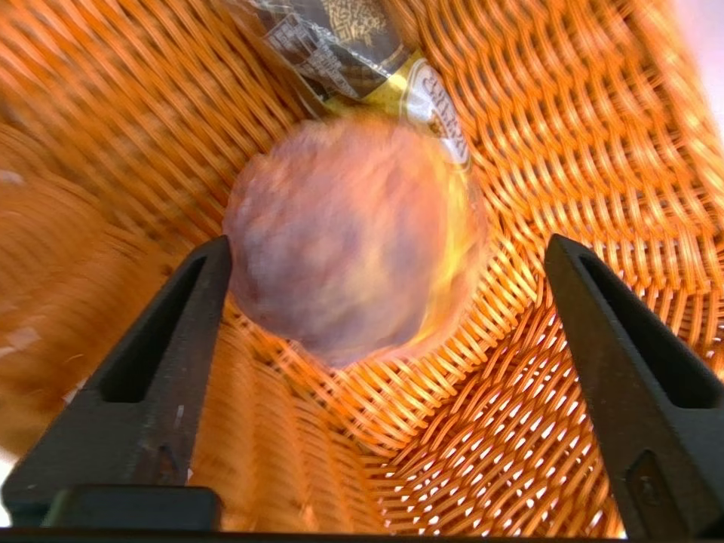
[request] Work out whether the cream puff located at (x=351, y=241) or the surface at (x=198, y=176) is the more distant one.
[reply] The surface at (x=198, y=176)
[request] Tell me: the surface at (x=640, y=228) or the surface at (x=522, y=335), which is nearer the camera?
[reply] The surface at (x=640, y=228)
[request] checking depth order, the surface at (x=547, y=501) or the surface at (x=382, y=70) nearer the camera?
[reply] The surface at (x=382, y=70)
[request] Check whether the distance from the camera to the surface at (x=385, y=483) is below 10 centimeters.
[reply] No
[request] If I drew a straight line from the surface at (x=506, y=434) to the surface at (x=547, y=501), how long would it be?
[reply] About 3.0 centimeters
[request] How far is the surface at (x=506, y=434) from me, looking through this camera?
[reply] About 21.1 centimeters
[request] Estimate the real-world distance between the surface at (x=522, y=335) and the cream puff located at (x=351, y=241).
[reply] About 14.4 centimeters
